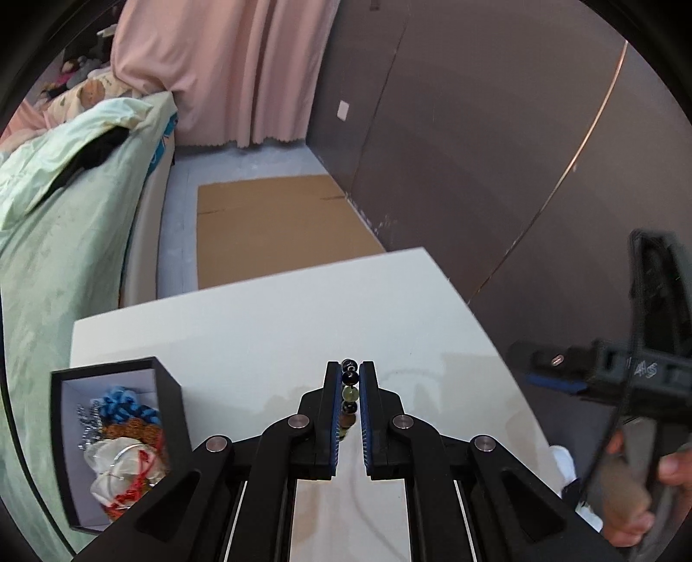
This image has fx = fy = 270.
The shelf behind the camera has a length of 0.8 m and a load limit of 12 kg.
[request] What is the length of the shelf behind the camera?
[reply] The shelf behind the camera is 0.8 m long.
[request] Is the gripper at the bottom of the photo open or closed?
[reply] Closed, gripping some beads
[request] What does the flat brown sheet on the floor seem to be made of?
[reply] It seems to be made of cardboard.
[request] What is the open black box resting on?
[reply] A white table
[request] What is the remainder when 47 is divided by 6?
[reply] The remainder is 5, because 6 times 7 is 42.
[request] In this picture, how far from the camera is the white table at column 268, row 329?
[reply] Looks like 23.0 cm.
